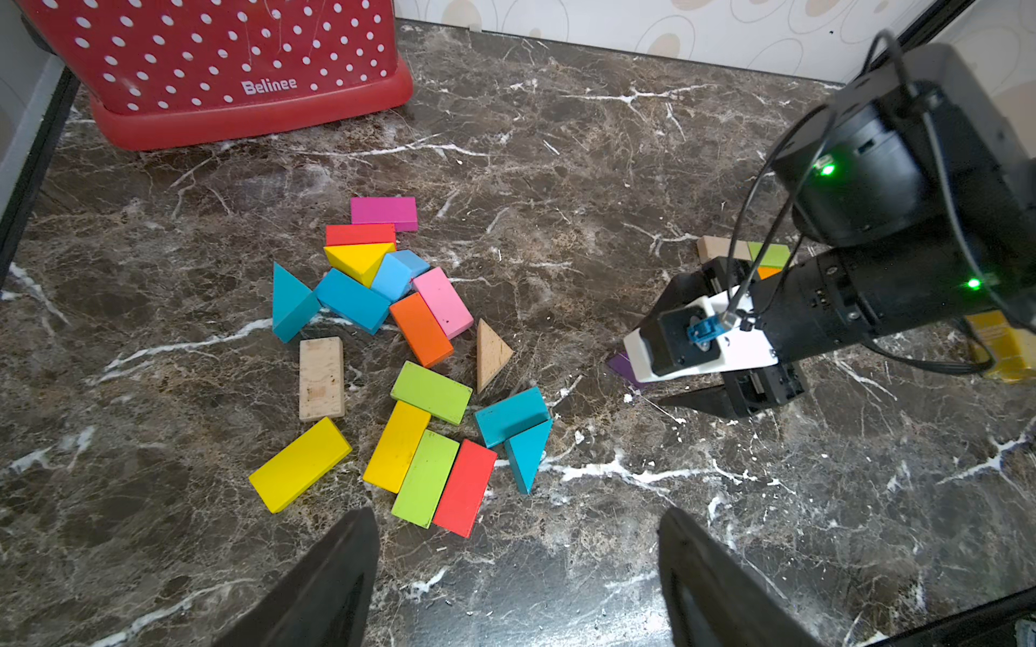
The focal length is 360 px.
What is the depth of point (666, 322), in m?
0.20
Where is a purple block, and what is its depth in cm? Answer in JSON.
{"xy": [372, 210], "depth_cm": 34.7}
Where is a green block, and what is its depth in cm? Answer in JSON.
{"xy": [415, 506], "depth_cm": 26.5}
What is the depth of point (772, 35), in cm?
60.6
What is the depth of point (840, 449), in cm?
37.8
